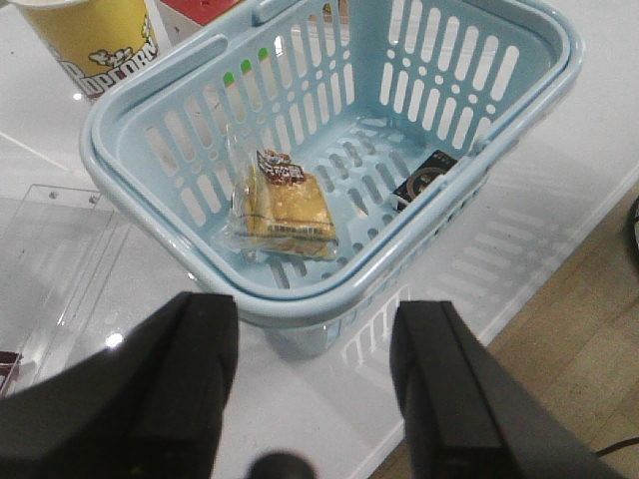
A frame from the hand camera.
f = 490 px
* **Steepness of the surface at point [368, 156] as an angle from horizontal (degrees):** 0°
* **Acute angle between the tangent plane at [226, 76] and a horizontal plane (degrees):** 89°
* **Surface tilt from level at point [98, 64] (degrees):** 84°
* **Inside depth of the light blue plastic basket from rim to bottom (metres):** 0.182 metres
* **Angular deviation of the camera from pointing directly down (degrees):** 30°
